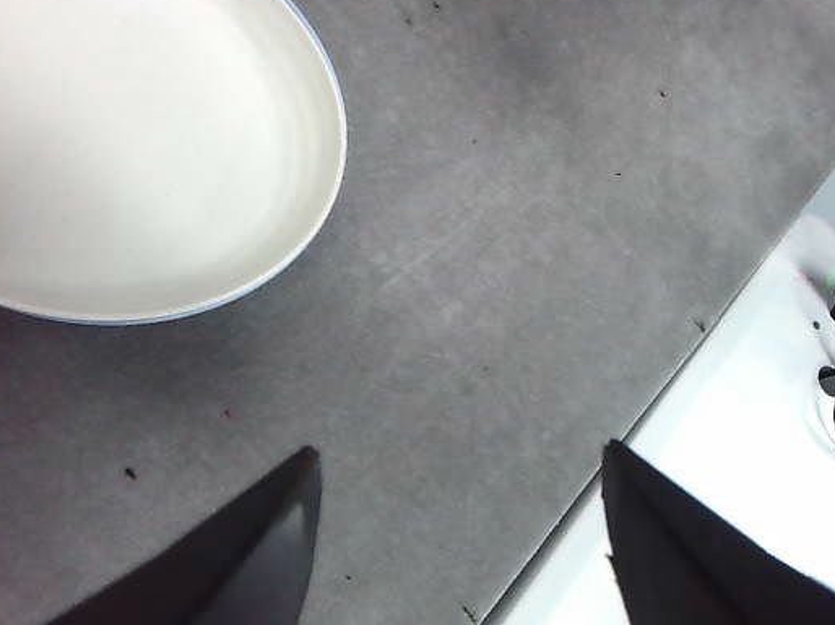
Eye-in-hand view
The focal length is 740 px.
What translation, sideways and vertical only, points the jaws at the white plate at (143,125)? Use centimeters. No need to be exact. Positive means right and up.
-14, +2
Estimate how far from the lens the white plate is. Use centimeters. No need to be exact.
33
